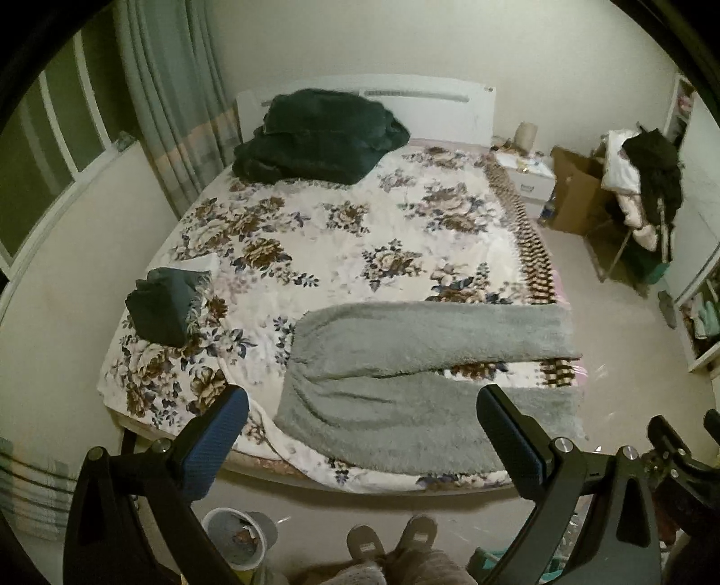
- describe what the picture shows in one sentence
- A bedroom seen from above the foot of a bed, with fluffy grey pants laid out on a floral cover, dark green fabric items on the bed, a nightstand and a pile of clothes to the right, and black gripper jaws in the foreground.
- From this vantage point, how far off is the surface at column 408, row 211?
- Around 107.0 cm.
- In the actual world, the folded dark green garment at column 162, row 306 is how far from the floral bed at column 341, row 234?
- roughly 68.0 cm
- Compare the depth of the floral bed at column 341, row 234 and the folded dark green garment at column 162, row 306. Which is farther?
- Probably the floral bed.
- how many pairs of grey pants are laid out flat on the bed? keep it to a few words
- one pair
- I'm trying to figure out if the surface at column 548, row 127 or the surface at column 470, row 295 is closer to the camera. Which?
- Going with the surface at column 470, row 295.
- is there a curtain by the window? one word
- Yes
